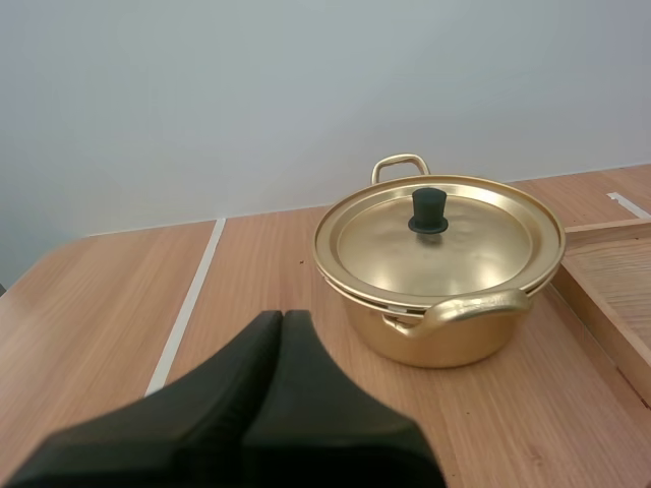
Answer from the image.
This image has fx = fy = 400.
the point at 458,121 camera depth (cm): 44.0
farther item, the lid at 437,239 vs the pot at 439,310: lid
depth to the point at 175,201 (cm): 48.8
